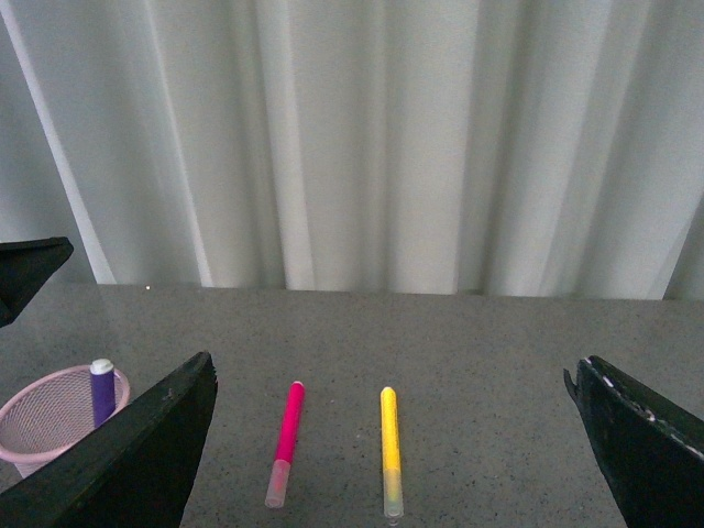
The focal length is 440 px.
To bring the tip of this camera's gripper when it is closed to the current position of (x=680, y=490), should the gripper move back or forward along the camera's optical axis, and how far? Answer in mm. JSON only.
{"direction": "back", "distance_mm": 30}

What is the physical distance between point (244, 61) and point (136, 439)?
53.8 cm

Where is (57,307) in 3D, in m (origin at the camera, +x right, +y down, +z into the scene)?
(-0.419, 0.054, 0.618)

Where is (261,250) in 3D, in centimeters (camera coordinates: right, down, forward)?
(-13.8, -2.9, 66.6)

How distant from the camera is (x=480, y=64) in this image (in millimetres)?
493

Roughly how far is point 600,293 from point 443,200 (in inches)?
11.97

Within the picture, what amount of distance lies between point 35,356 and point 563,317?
0.68m

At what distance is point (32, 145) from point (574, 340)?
2.506 feet

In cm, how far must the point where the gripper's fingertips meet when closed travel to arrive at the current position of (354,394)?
38.8

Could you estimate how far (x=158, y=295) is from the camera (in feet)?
2.11

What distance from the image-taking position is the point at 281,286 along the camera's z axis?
2.274 ft

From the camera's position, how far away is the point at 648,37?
487 mm

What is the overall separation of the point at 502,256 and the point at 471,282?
65 mm

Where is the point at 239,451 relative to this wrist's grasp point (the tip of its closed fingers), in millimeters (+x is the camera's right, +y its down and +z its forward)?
(-114, 149, 309)

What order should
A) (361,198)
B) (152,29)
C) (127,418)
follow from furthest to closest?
(361,198) → (152,29) → (127,418)

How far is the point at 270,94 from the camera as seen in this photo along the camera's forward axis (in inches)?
20.25

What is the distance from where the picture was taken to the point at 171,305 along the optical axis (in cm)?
62.1

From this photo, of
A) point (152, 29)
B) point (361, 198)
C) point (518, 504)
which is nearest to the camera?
point (518, 504)

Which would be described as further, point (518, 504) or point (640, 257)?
point (640, 257)

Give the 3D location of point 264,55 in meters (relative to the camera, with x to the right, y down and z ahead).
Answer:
(-0.100, -0.244, 0.497)

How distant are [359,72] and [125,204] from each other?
37.6cm

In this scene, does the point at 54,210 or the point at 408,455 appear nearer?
the point at 408,455

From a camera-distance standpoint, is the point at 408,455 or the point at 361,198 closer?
the point at 408,455

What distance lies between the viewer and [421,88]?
50.6 centimetres

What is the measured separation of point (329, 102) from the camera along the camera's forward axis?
0.51m

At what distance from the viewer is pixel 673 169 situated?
535 mm

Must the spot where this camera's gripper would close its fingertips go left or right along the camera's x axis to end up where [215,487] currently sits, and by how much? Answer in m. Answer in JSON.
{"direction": "left", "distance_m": 0.127}
